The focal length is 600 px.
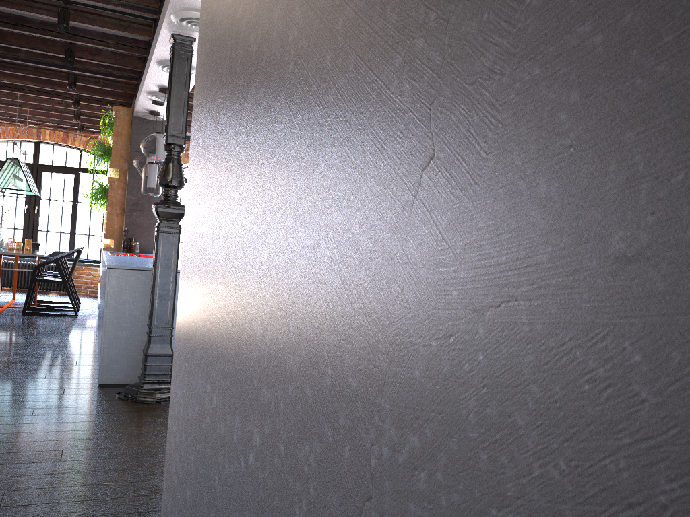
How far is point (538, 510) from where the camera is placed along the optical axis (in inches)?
16.2

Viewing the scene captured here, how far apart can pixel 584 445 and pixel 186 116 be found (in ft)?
12.9

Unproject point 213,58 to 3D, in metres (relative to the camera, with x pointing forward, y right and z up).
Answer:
(1.84, -0.40, 0.63)

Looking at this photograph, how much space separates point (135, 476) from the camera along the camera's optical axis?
2658 mm

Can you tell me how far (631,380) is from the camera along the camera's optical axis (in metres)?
0.35

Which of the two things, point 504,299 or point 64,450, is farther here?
point 64,450

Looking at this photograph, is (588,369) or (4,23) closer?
(588,369)

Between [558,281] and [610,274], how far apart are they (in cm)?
4

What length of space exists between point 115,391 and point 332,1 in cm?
373

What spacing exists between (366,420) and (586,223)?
1.22 ft

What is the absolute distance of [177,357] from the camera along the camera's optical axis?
213cm

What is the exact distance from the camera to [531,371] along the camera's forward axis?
0.43 meters

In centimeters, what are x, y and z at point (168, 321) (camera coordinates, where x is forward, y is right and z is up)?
(396, -117, -39)

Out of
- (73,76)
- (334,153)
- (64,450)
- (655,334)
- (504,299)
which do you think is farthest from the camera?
(73,76)

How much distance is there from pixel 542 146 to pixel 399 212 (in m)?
0.22

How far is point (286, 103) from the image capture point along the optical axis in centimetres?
106

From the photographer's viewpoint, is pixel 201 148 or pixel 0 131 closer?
pixel 201 148

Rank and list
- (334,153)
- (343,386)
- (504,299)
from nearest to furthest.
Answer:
1. (504,299)
2. (343,386)
3. (334,153)

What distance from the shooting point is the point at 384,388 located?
2.09 ft

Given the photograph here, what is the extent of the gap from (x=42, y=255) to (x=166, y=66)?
319 cm

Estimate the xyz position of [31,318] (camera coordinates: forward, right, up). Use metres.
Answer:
(6.86, -3.60, -0.64)

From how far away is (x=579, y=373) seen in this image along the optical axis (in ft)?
1.27

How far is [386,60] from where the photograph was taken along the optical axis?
0.69 meters
